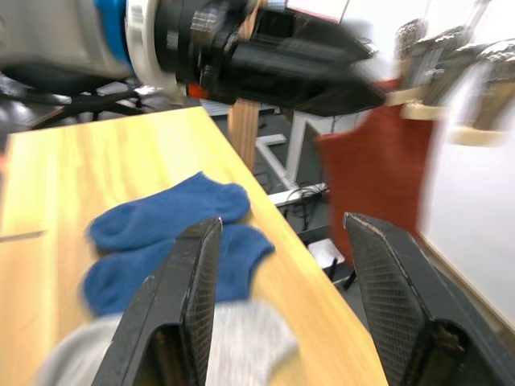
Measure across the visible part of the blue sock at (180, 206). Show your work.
Physical span ≈ 18.7 cm
Edge pixels: (89, 232), (244, 189)
Apparent span = √((244 − 89)² + (232 − 189)²) = 161 px
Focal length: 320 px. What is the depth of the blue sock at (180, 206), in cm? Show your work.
Distance from the camera = focal length × physical span / apparent span = 320 × 18.7 / 161 = 37.2 cm
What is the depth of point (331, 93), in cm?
13.8
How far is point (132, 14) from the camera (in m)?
0.14
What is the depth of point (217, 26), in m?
0.14
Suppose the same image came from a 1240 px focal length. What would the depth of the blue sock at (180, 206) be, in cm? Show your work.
Distance from the camera = focal length × physical span / apparent span = 1240 × 18.7 / 161 = 144.0 cm
